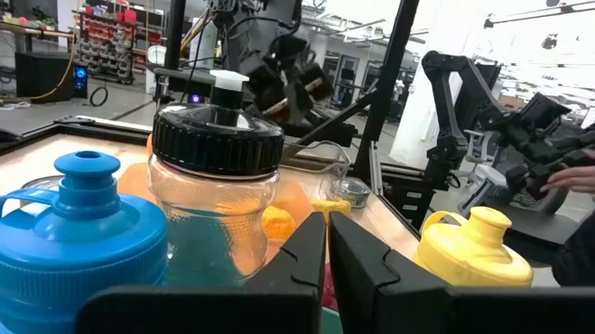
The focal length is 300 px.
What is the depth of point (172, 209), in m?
0.149
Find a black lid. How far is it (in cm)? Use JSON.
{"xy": [211, 139], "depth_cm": 13.3}
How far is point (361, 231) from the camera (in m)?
0.086
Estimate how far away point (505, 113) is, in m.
0.727
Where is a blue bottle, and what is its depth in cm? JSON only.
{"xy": [84, 246], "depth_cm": 8.7}
